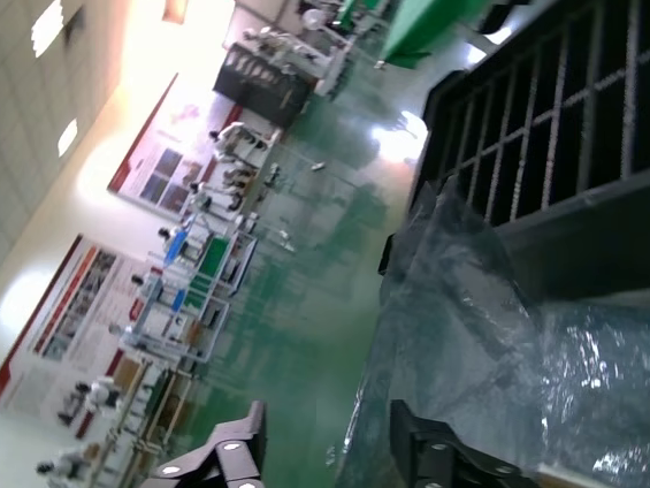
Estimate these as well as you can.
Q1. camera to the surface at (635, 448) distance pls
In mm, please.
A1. 366

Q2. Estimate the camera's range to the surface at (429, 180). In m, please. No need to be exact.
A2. 0.65

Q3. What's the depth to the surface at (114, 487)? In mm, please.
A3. 5508

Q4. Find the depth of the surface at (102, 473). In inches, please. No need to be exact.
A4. 217

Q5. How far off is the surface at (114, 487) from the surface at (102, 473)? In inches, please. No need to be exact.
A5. 9

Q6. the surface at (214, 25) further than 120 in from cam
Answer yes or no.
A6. Yes.

